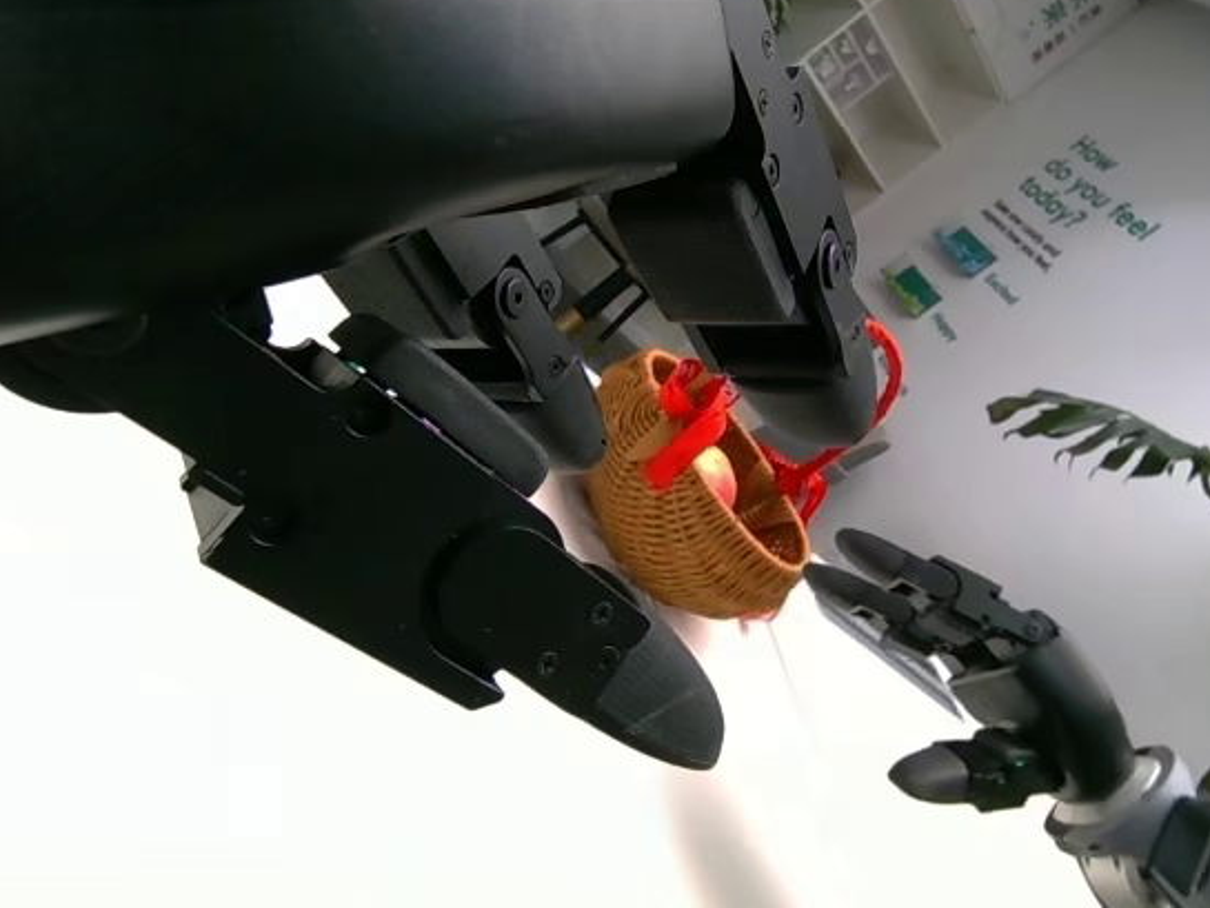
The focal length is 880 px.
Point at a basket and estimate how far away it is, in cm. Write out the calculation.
Position in the image: (698, 511)
Endpoints: (613, 365), (753, 617)
Apparent size = sqrt((753 - 613)^2 + (617 - 365)^2) = 288 px
Real size ≈ 18.2 cm
Depth = focal length * real size / apparent size = 880 * 18.2 / 288 = 55.6 cm
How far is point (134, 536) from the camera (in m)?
0.267
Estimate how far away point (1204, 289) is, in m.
2.955
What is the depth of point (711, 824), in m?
0.433
